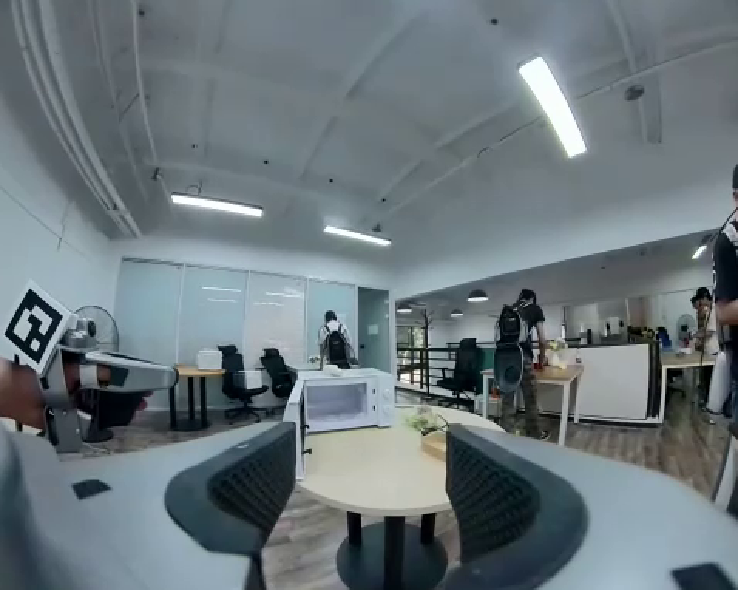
the microwave @ (x=343, y=400) vs pixel (x=482, y=362) farther = Pixel (x=482, y=362)
distance from camera to pixel (x=341, y=189) = 4.08 meters
depth at pixel (x=161, y=281) = 3.17 meters
